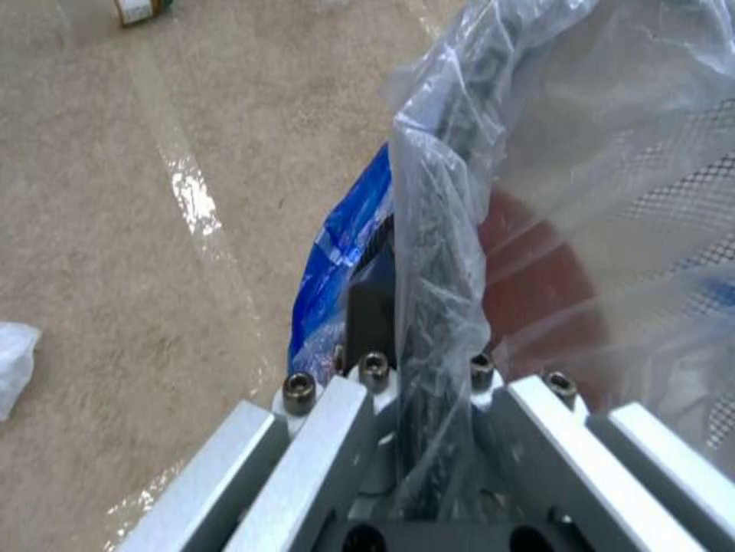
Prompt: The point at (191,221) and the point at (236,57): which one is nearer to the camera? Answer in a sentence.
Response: The point at (191,221) is nearer.

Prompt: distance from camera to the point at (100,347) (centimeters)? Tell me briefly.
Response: Around 42.6 centimetres.

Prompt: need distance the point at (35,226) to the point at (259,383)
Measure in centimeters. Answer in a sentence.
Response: I'd say 32.3 centimetres.

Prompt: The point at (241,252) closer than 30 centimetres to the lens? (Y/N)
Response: N

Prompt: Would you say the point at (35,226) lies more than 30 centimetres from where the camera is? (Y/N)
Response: Y

